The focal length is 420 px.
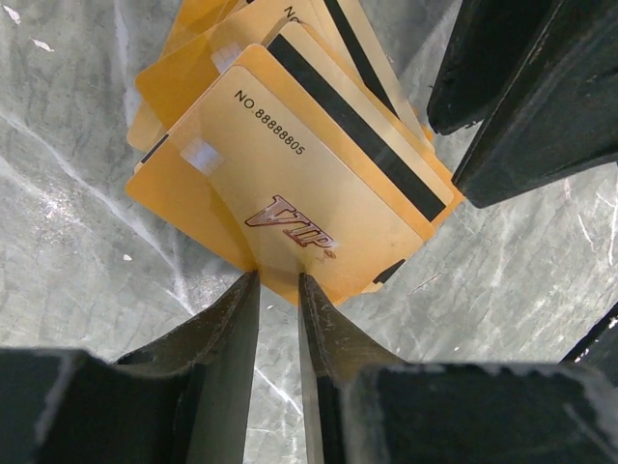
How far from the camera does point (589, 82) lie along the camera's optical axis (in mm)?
77

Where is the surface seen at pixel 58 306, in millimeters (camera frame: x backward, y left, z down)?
(-140, 86, 26)

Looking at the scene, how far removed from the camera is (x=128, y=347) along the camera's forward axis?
0.509ft

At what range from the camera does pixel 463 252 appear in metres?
0.190

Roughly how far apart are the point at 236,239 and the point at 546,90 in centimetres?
9.4

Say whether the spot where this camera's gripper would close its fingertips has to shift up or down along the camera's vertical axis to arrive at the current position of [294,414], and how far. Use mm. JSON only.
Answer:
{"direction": "down", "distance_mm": 69}

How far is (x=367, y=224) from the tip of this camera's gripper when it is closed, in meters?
0.038

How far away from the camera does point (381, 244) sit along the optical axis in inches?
5.78

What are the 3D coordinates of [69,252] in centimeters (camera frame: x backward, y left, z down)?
(-13.4, 7.9, 0.7)

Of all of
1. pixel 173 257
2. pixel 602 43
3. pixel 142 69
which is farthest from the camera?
pixel 173 257

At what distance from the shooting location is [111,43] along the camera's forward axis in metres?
0.114

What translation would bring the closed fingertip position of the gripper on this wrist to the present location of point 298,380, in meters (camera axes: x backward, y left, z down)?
(-0.041, -0.006, 0.049)

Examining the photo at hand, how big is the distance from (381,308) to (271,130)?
0.337 ft

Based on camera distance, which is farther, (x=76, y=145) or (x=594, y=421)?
(x=76, y=145)

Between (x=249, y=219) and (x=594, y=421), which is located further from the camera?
(x=249, y=219)

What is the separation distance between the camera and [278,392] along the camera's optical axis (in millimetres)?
189

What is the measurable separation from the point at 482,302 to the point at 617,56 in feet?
0.502

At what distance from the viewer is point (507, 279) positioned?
0.207 m

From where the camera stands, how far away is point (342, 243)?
0.472 ft

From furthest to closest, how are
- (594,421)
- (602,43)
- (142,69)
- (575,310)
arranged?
(575,310)
(142,69)
(602,43)
(594,421)

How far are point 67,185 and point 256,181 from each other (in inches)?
2.30

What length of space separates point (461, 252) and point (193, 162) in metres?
0.127

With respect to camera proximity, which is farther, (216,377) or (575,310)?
(575,310)

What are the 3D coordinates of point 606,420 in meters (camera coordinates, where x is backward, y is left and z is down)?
(-0.031, -0.022, 0.014)

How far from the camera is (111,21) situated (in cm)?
11.3

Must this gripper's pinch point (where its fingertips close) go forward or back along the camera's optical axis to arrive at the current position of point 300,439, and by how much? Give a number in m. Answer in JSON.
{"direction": "forward", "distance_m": 0.058}

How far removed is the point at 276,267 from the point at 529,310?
153mm
